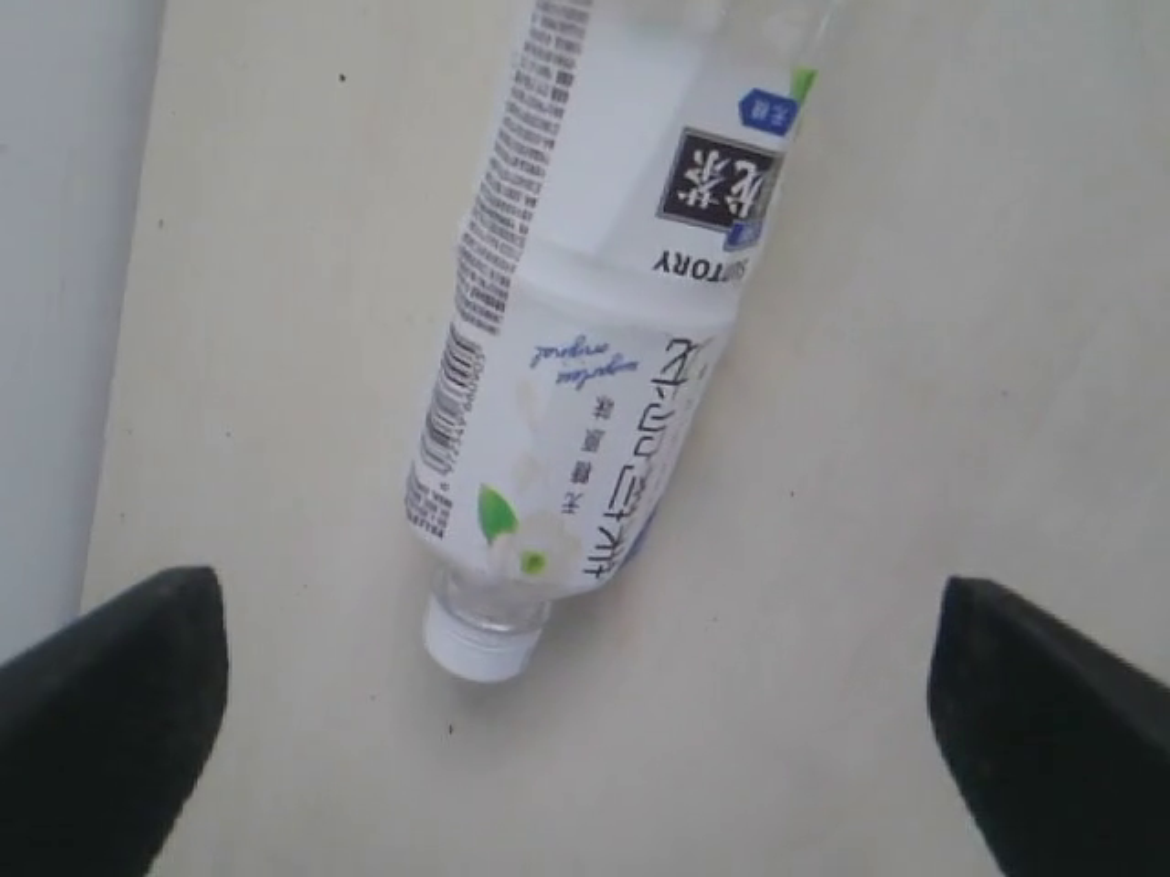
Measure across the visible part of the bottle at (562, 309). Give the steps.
Actual span ≈ 5.9 cm
Endpoints: (456, 273), (717, 362)
Span in the image = sqrt((717 - 456)^2 + (362 - 273)^2) = 276 px
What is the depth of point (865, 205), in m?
0.202
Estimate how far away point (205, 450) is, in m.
0.316
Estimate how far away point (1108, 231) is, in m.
0.182
